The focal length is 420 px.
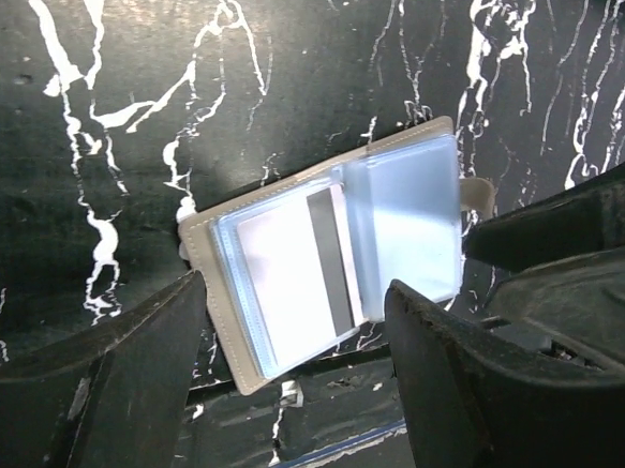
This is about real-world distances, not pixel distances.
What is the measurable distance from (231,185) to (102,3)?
0.081 meters

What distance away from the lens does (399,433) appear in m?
0.312

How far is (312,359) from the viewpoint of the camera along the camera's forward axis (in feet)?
0.801

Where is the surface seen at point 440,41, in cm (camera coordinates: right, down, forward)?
(6.7, -10.1, 22.2)

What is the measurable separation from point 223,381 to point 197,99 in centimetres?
13.9

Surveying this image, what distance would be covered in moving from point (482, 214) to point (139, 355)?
231 millimetres

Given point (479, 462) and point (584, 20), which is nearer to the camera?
point (479, 462)

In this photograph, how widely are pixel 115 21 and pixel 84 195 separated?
6.2cm

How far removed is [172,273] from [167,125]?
0.063 meters

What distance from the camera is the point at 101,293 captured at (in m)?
0.167

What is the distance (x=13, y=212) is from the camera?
0.468 feet

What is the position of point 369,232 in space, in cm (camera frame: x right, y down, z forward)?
(3.0, -0.1, 22.2)

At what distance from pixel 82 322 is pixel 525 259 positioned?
0.189 meters

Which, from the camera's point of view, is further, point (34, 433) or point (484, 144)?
point (484, 144)

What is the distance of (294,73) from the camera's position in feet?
0.603

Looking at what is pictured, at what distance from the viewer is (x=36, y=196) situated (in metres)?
0.145

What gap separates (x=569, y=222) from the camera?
0.175 m

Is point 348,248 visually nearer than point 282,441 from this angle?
Yes

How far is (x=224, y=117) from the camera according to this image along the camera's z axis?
0.568 feet

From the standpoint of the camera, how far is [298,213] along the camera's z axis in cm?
19.5

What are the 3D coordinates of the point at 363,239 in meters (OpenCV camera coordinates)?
(0.027, 0.003, 0.222)

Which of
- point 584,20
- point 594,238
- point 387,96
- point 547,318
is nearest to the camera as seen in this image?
point 547,318

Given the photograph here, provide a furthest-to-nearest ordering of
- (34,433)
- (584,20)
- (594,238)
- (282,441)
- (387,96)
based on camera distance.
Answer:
(584,20) > (282,441) > (387,96) > (594,238) > (34,433)
